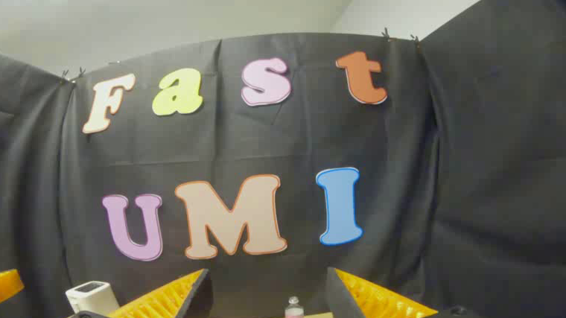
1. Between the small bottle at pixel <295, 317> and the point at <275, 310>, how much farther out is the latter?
15.4 cm
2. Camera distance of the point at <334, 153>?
85.8 cm
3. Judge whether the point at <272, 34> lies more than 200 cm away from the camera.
Nope
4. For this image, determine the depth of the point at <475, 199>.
63.7 cm
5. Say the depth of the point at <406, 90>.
91.8 cm
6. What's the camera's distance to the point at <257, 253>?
77.3 cm
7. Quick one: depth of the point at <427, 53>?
90.9 cm
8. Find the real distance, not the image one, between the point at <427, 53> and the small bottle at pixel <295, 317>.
136.4 cm
